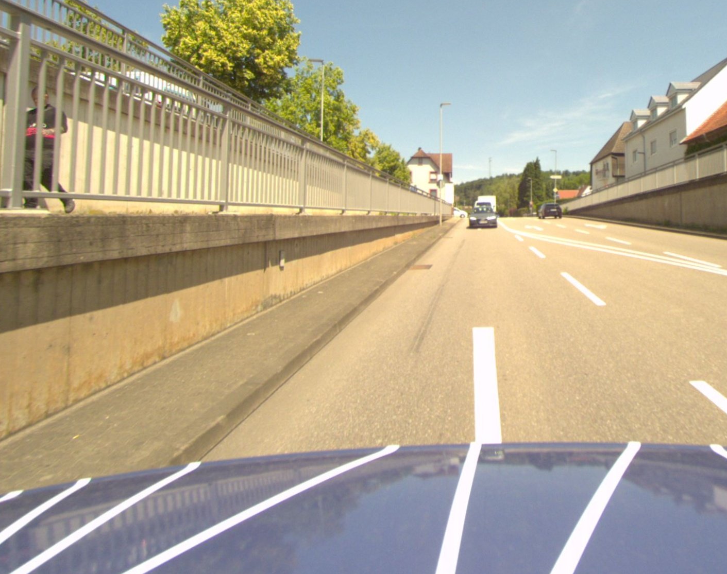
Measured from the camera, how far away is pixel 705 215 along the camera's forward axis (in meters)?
17.1

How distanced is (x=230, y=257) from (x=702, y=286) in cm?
777

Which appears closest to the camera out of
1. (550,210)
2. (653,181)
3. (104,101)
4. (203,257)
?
(104,101)

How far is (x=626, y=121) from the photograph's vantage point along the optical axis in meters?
49.3

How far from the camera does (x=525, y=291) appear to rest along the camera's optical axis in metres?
8.42

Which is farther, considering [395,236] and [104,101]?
[395,236]

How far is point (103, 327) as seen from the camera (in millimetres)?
4229

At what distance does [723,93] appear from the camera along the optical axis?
2890 centimetres

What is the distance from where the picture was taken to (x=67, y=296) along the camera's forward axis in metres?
3.88

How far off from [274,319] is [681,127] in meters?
37.4

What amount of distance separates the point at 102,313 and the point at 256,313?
8.09 feet

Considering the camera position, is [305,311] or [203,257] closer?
[203,257]

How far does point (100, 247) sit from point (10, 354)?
0.84 m

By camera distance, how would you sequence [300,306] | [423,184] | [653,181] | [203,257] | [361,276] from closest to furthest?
[203,257], [300,306], [361,276], [653,181], [423,184]

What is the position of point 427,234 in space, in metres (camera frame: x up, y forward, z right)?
(2.50, 22.54, 3.19)

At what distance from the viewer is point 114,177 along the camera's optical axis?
14.1 ft

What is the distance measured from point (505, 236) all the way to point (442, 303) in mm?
15260

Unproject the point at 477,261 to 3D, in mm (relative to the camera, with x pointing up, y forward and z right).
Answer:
(680, 13096, 3285)

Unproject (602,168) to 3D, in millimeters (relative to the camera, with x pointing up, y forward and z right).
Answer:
(14022, 51085, 28974)

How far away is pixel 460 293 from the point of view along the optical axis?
8.75 m

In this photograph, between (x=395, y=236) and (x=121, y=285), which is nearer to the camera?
(x=121, y=285)

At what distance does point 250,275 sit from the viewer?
21.1ft

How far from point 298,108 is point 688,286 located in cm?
2806
